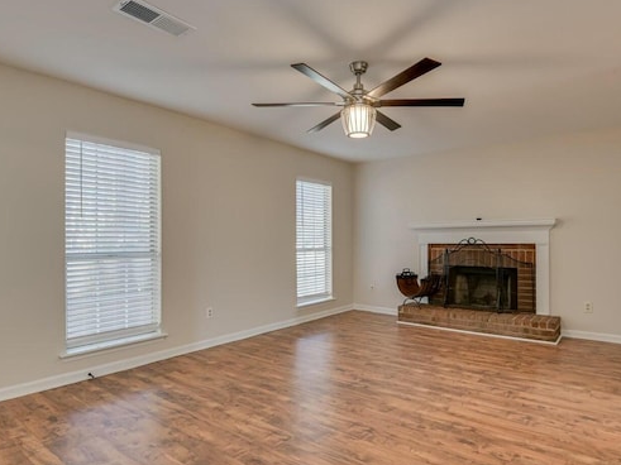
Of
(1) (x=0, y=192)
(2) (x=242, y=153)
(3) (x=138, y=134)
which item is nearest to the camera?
(1) (x=0, y=192)

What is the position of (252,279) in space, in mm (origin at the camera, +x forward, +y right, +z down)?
(5198, -731, 603)

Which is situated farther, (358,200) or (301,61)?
(358,200)

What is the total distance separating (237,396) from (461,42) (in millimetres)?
3021

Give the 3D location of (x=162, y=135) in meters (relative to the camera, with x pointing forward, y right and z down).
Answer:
(4.25, -1.51, -0.99)

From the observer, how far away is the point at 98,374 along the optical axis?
12.2 feet

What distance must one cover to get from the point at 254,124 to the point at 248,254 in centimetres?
159

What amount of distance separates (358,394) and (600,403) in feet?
5.82

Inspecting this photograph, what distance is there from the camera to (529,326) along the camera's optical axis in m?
4.67

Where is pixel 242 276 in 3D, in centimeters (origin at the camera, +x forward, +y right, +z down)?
(507, -84, 54)

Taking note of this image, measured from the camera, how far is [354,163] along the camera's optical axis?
22.7 ft

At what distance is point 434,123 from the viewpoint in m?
4.48

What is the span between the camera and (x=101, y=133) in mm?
3788

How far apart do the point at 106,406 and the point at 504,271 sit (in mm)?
4786

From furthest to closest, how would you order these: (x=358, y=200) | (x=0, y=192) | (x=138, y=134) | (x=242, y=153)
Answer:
(x=358, y=200), (x=242, y=153), (x=138, y=134), (x=0, y=192)

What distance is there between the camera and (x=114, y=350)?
12.6 feet

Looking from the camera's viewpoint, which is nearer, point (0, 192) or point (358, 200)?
point (0, 192)

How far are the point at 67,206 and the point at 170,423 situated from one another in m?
2.06

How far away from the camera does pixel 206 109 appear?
420 centimetres

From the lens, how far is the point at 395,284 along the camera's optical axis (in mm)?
6473

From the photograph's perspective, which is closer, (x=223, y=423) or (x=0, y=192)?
(x=223, y=423)

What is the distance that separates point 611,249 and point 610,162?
1.03m

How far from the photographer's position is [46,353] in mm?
3420
